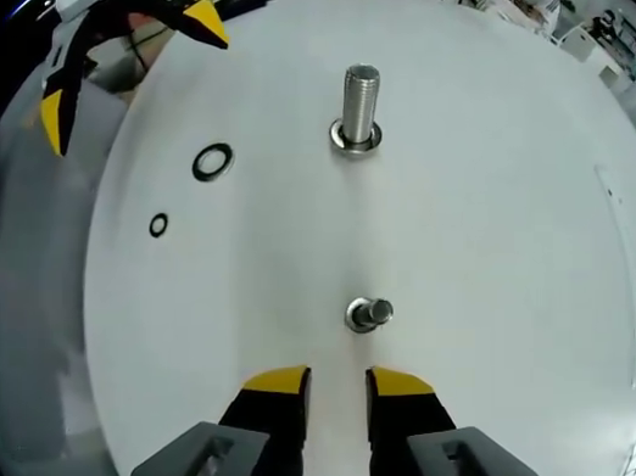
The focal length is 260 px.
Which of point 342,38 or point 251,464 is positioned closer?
point 251,464

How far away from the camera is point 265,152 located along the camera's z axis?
0.587ft

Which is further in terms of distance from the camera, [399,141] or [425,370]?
[399,141]

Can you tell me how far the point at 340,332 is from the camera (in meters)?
0.137

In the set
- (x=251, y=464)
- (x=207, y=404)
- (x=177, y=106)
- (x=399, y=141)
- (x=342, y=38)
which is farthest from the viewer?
(x=342, y=38)

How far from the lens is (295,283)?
0.484ft

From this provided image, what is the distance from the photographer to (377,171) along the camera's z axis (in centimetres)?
16.9

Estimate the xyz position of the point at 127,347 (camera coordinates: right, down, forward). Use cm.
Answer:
(-14.1, 7.7, 13.8)

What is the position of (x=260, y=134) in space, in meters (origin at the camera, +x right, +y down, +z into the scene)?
(-0.045, -0.080, 0.185)

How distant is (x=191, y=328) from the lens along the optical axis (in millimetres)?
142

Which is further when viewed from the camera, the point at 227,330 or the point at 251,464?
the point at 227,330

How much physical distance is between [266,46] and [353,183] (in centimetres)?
21.6

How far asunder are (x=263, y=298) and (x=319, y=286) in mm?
34

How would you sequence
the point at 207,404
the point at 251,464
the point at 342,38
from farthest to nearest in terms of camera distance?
the point at 342,38 > the point at 207,404 > the point at 251,464

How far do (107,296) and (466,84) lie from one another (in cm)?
38.4

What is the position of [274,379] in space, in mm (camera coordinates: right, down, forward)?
(-17, 53, 86)

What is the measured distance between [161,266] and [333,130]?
0.152 m

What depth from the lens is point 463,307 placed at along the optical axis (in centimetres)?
13.6

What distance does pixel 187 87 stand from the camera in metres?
0.221

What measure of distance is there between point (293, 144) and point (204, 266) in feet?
0.344

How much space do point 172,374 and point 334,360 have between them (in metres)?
0.107

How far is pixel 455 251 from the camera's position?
14.8 centimetres

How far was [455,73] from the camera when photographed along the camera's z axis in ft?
0.685
